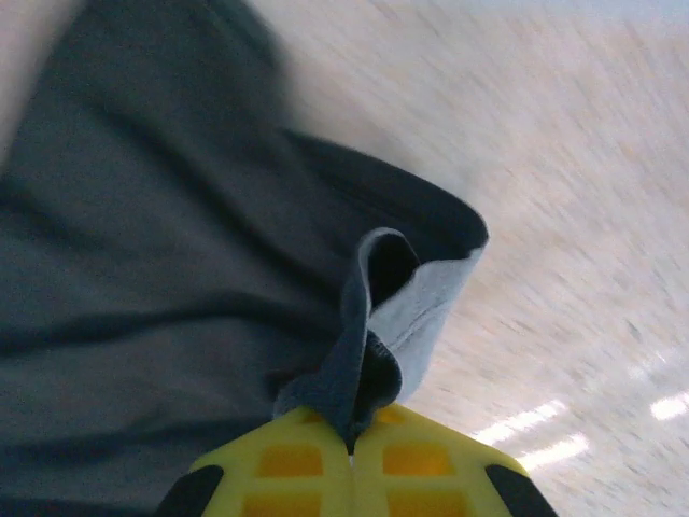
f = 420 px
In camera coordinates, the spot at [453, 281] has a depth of 0.200m.
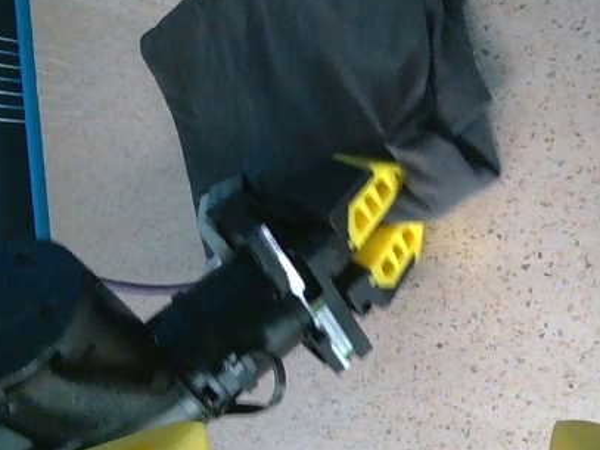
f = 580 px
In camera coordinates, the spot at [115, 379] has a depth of 0.209m.
